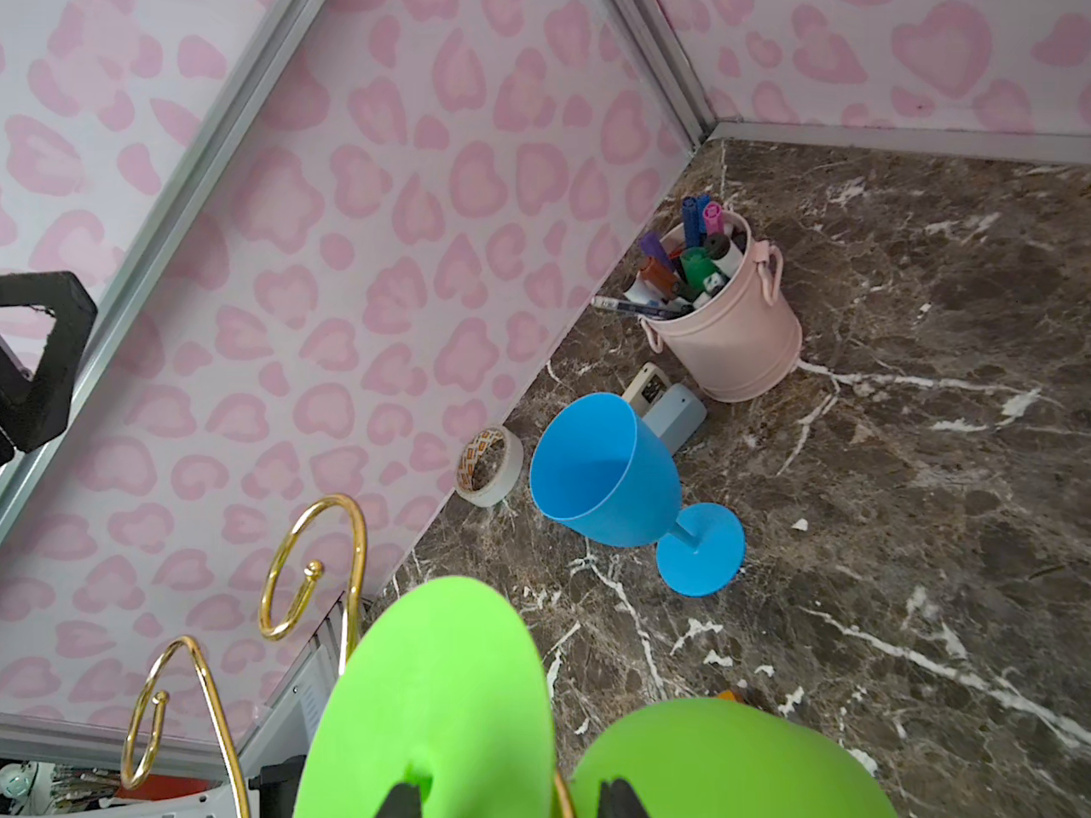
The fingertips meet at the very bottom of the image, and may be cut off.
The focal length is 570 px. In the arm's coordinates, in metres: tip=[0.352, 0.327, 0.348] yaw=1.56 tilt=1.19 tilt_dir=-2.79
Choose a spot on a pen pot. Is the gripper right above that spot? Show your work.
Pen pot: pixel (734, 340)
Going straight down, the gripper lands at: (507, 812)
Gap right in the image ≈ -0.002 m
Gap up in the image ≈ 0.318 m
Image right, in the arm's axes = (cos(yaw), sin(yaw)) = (cos(1.56), sin(1.56)) = (0.011, 1.000)
Image up, in the arm's axes = (-sin(yaw), cos(yaw)) = (-1.000, 0.011)
Move = gap right · image right + gap up · image up = -0.002 · (0.011, 1.000) + 0.318 · (-1.000, 0.011) = (-0.318, 0.001) m
Goal = tip + move = (0.352, 0.327) + (-0.318, 0.001) = (0.034, 0.328) m
Length of the move = √((-0.318)² + 0.001²) = 0.318 m
Lined up (within 0.02 m)? 0.318 ≥ 0.02, so no
